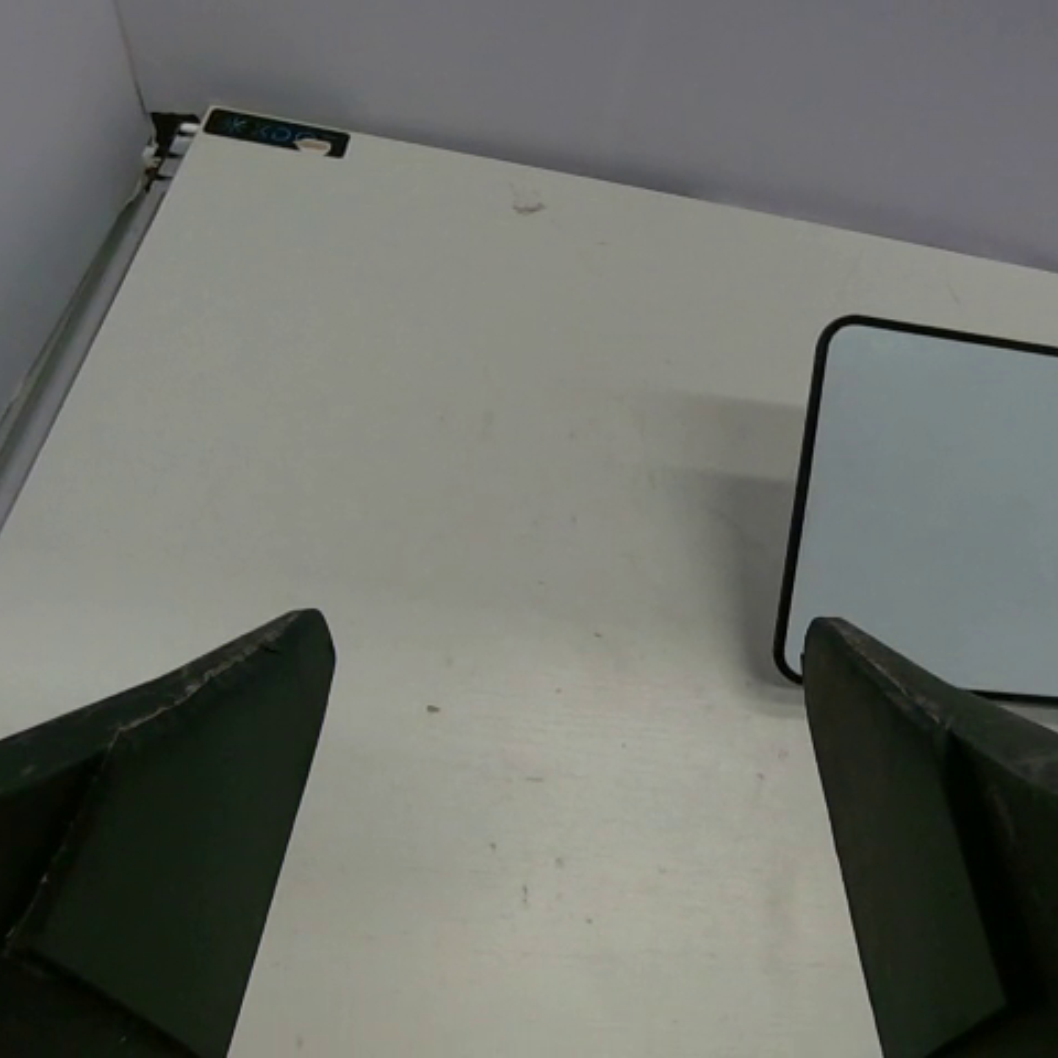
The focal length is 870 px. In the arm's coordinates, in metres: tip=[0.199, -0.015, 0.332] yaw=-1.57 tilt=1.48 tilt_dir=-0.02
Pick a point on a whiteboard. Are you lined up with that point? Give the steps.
Whiteboard: pixel (1030, 516)
Spot straight below the gripper: (440, 939)
Offset right in the image: about 0.314 m
Offset up in the image: about 0.227 m
Image right, in the arm's axes = (cos(yaw), sin(yaw)) = (cos(-1.57), sin(-1.57)) = (0.001, -1.000)
Image up, in the arm's axes = (-sin(yaw), cos(yaw)) = (1.000, 0.001)
Move = offset right * image right + offset up * image up = 0.314 * (0.001, -1.000) + 0.227 * (1.000, 0.001) = (0.227, -0.314) m
New position = tip + move = (0.199, -0.015) + (0.227, -0.314) = (0.426, -0.329) m
Length of the move = sqrt(0.227^2 + (-0.314)^2) = 0.387 m
Lined up (within 0.02 m)? 0.387 >= 0.02, so no
